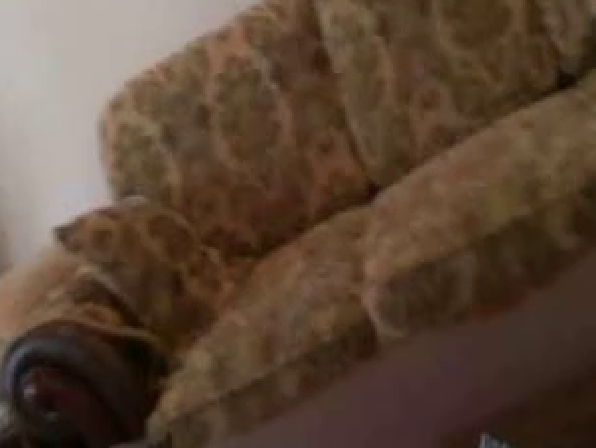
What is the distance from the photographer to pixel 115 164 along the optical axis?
74.75 inches

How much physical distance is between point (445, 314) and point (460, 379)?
0.465 m

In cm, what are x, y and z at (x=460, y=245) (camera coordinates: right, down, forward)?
(29.3, 3.0, 116.7)

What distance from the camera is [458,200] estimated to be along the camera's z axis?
125.6 cm

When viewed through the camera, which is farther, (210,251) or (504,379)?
(210,251)

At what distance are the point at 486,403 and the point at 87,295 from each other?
42.35 inches

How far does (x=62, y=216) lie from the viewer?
2275 mm

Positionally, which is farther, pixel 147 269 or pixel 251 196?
pixel 251 196

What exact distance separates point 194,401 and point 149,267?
298mm

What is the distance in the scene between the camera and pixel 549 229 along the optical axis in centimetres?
112.5

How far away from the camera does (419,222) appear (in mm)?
1282

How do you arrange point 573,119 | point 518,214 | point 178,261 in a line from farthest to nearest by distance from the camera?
point 178,261 → point 573,119 → point 518,214

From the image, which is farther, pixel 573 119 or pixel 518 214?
pixel 573 119

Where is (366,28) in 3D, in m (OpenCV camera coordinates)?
(0.181, -0.393, 1.736)

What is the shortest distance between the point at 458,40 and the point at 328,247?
53.9 centimetres

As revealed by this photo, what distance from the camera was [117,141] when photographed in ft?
6.229

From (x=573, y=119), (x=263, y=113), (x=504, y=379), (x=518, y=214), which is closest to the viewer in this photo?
(x=504, y=379)

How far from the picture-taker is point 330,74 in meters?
1.775

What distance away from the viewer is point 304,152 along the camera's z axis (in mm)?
1782

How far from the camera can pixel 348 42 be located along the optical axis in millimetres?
1753

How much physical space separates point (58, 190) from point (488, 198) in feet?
5.377

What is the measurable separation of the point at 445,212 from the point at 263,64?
750 millimetres

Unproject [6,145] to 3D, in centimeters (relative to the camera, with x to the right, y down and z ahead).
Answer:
(-104.8, -21.3, 229.0)
